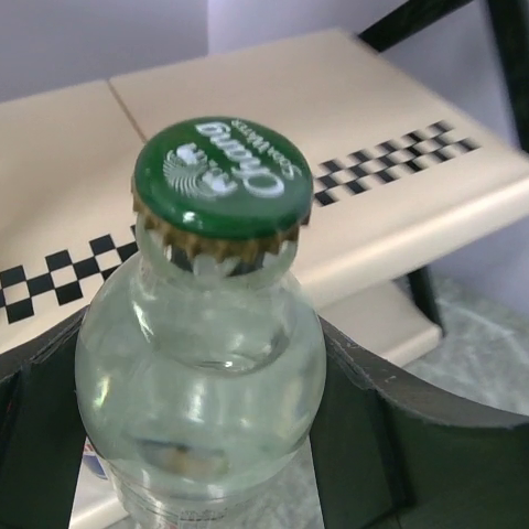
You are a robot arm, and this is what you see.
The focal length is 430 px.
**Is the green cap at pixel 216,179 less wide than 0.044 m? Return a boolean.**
True

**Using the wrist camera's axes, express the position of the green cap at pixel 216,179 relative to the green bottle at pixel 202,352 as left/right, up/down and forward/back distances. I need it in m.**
0.003 m to the right; 0.033 m up; 0.016 m back.

